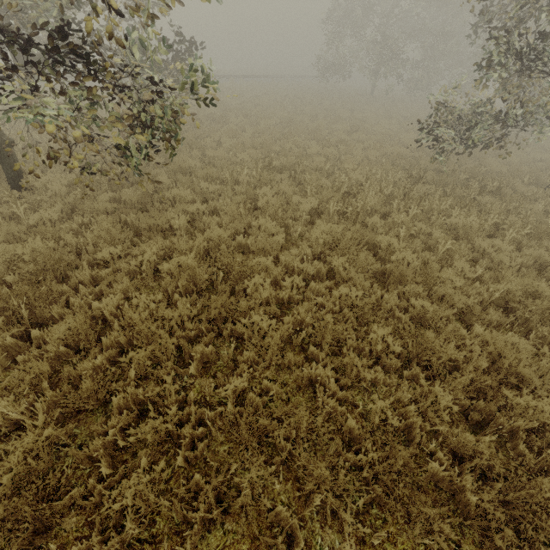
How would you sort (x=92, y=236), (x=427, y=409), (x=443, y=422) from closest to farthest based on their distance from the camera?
1. (x=443, y=422)
2. (x=427, y=409)
3. (x=92, y=236)

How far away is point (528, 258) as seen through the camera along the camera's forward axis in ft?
20.9

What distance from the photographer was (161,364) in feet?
12.4

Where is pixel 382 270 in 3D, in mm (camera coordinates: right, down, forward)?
(2326, -102, 5930)

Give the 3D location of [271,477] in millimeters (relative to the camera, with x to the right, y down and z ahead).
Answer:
(-40, 2093, 2844)

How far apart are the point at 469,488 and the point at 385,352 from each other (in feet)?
5.77

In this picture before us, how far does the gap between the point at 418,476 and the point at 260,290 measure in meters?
3.24

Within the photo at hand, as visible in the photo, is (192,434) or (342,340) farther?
(342,340)

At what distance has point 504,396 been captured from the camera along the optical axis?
12.3ft

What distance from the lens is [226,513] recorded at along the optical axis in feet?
9.07

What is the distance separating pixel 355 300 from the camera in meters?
4.73

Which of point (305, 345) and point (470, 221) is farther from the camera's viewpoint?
point (470, 221)

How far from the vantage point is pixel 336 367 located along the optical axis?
13.5 ft

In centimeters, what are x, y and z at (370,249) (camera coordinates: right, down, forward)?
(237, -63, 681)

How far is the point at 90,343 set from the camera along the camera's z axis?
13.4 feet

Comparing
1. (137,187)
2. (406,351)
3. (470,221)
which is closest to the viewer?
(406,351)

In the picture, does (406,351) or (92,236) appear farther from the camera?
(92,236)

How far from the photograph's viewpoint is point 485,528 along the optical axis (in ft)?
9.29

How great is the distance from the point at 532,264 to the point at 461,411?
4858 millimetres

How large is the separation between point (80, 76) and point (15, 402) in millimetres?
4616

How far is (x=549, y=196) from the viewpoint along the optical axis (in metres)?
8.98

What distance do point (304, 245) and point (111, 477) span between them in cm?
481
